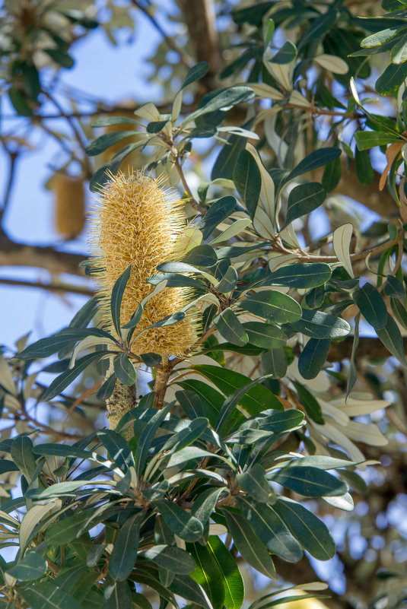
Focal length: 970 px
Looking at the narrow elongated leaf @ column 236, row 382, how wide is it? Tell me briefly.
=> Close to 2.0 centimeters.
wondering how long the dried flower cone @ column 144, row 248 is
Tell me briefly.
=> close to 13.5 centimeters
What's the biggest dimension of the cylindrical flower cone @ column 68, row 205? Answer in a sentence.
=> It's about 11.2 centimeters long.
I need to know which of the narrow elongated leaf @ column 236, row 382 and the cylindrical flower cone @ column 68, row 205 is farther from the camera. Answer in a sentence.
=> The cylindrical flower cone is the farther one.
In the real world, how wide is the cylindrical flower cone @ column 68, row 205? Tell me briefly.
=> 5.1 centimeters
